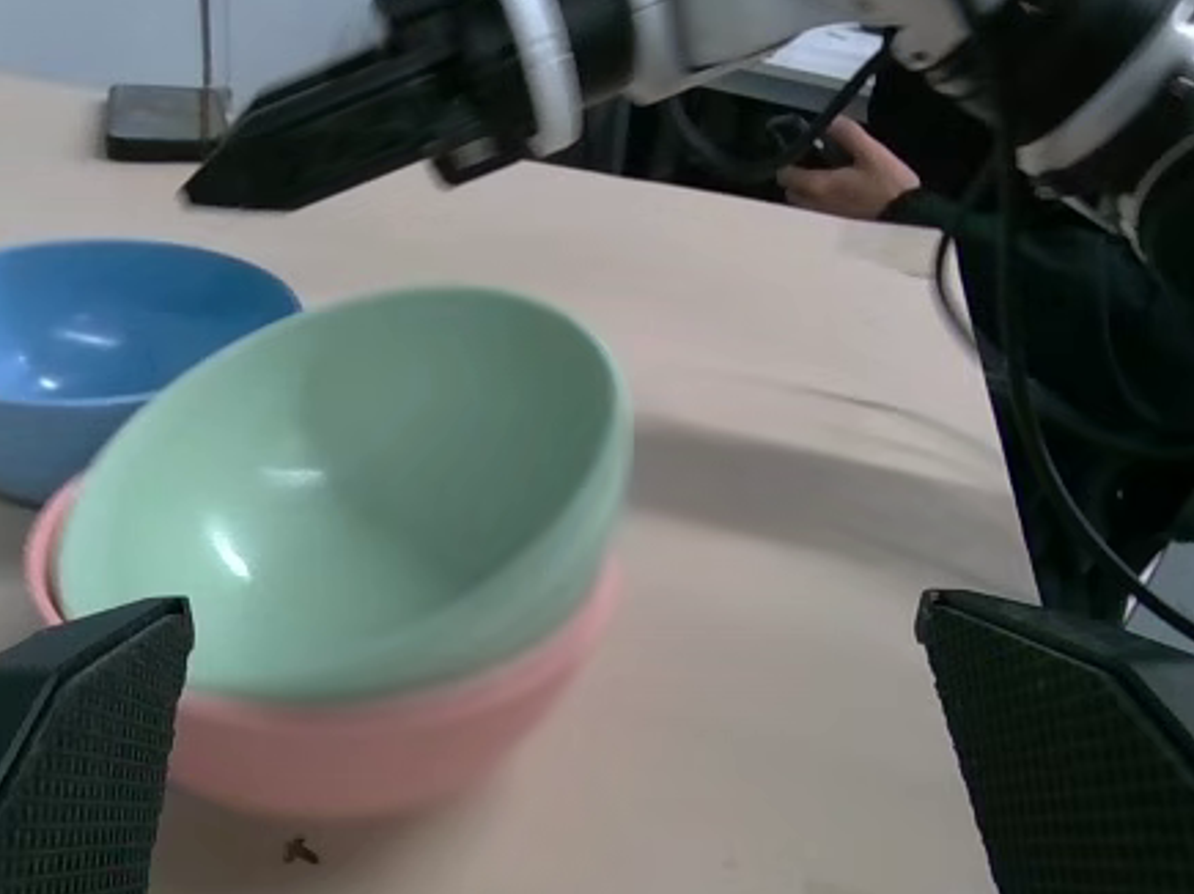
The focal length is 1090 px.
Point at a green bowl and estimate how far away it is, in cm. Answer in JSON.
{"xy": [377, 492], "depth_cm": 29.1}
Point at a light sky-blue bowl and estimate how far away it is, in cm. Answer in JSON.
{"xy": [15, 355], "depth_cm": 39.3}
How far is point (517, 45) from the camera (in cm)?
28.5
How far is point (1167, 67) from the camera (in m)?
0.294
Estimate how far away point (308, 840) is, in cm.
25.7
